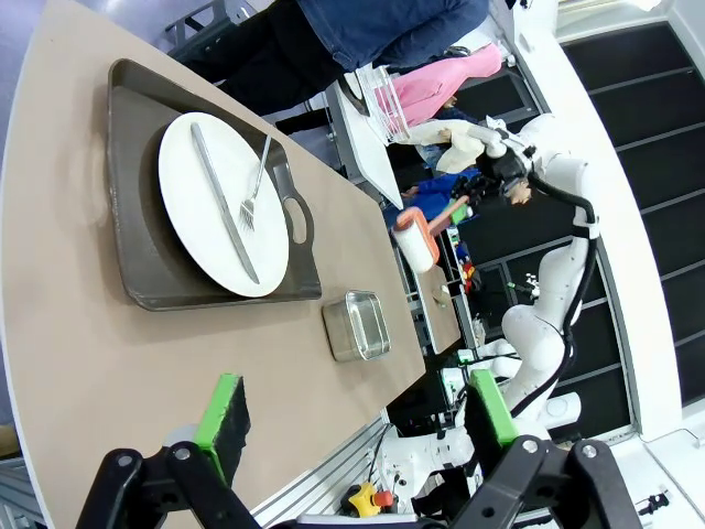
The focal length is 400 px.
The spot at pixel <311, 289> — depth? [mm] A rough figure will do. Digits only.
644
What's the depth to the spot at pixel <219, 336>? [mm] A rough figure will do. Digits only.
438
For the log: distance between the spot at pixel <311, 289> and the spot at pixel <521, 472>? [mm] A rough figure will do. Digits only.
561
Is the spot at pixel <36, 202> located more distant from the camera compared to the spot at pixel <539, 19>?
No.
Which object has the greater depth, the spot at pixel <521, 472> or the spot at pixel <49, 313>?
spot at pixel <49, 313>
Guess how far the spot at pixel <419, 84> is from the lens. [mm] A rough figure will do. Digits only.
2177
